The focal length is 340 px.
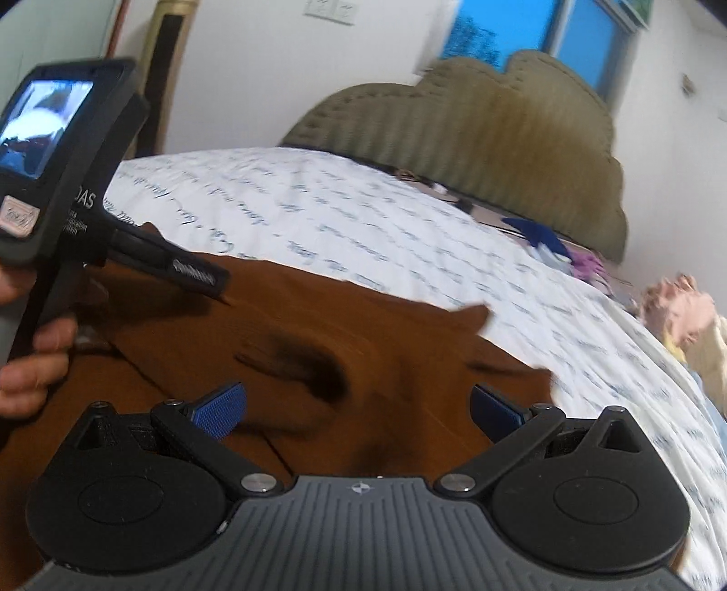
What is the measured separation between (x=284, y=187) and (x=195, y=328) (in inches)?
12.87

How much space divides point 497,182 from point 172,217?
1332mm

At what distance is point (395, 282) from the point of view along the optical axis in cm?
36.2

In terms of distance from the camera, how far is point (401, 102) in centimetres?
103.8

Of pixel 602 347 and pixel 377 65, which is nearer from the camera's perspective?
pixel 602 347

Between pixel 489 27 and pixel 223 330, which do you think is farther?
pixel 489 27

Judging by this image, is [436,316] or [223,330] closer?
[223,330]

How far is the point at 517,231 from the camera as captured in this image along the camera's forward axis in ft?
3.50

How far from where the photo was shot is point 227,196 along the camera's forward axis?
0.38m

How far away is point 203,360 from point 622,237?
2357 millimetres

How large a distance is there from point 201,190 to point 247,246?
0.12 meters

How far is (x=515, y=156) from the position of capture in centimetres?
123.1

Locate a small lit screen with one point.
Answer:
(43, 126)

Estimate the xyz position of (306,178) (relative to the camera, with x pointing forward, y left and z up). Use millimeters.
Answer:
(514, 84, 201)

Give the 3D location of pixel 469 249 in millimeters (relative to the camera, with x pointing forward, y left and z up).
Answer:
(531, -182, 90)

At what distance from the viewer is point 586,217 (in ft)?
4.91

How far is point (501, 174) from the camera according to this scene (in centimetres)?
127.3

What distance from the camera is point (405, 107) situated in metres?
1.05
